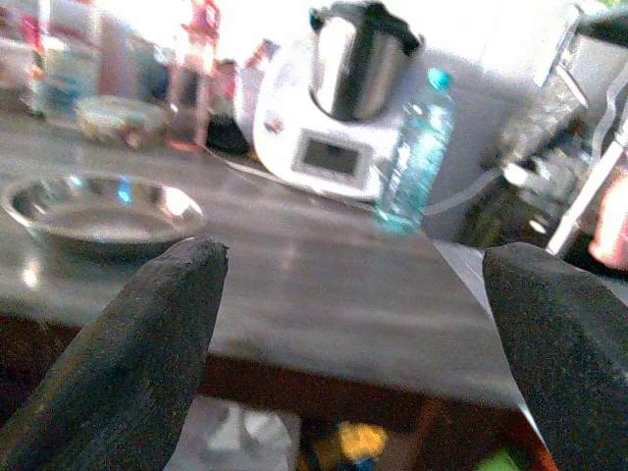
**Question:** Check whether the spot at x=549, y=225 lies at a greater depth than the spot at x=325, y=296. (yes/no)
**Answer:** Yes.

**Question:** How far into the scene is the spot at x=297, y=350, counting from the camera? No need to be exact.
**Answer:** Roughly 0.28 metres.

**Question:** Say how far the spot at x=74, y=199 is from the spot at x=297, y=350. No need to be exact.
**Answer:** Roughly 0.25 metres.

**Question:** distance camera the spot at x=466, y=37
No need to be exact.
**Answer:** Roughly 0.86 metres.

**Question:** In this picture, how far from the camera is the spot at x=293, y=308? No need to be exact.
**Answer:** Roughly 0.32 metres.

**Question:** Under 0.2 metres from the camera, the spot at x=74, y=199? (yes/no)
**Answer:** No.

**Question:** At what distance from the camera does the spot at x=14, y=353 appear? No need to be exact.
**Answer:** Roughly 0.29 metres.

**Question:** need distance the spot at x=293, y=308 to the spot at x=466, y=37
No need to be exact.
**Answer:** Roughly 0.80 metres.

